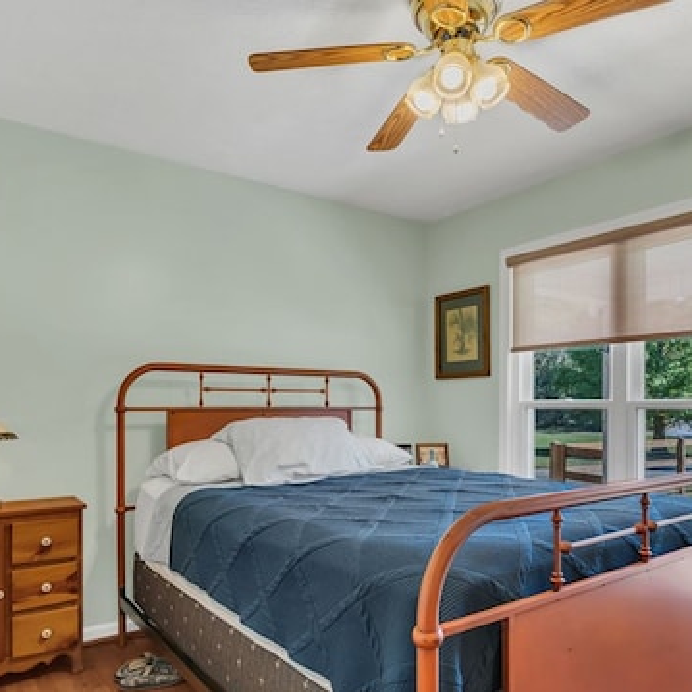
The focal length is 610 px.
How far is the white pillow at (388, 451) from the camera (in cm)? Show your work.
Edges: (355, 437), (414, 465)
Real span ≈ 36.5 cm
Span in the image = sqrt((414 - 355)^2 + (465 - 437)^2) = 65 px
Distance = focal length * real span / span in the image = 610 * 36.5 / 65 = 342.5 cm
